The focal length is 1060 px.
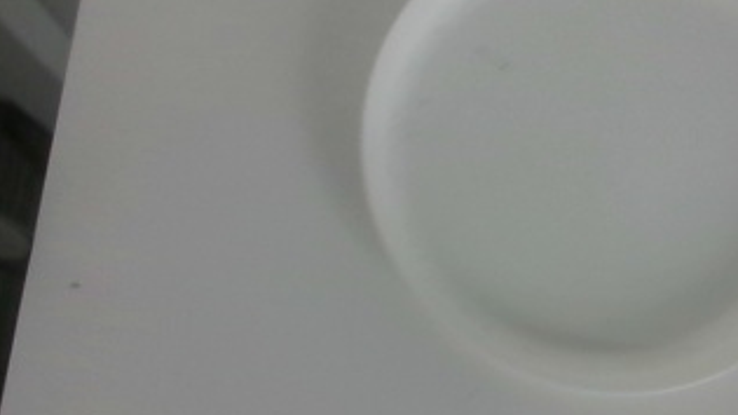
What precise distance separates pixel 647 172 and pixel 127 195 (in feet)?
0.653

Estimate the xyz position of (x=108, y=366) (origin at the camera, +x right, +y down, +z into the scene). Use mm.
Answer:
(-94, 58, 398)

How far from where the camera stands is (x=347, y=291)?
1.316ft

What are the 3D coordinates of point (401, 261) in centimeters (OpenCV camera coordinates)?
(1.2, 2.0, 39.6)

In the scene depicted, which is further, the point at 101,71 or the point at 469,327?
the point at 101,71

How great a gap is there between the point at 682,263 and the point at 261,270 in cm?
16.1

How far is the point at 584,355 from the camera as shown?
392 millimetres

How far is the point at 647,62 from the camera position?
41.7 cm

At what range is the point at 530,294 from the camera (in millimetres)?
398

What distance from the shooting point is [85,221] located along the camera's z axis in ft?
1.347

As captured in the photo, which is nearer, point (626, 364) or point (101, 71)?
point (626, 364)

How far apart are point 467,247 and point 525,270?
24 mm

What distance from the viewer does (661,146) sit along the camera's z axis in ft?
1.343

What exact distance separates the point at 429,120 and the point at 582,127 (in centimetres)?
6.0

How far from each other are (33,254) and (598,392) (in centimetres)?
21.5

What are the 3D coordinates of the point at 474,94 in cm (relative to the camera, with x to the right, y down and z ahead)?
(4.1, -4.4, 41.6)

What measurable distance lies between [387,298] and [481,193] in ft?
0.179

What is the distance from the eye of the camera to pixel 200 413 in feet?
1.289

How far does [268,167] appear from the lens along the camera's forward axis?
0.413 meters

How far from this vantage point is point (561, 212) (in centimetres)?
40.5
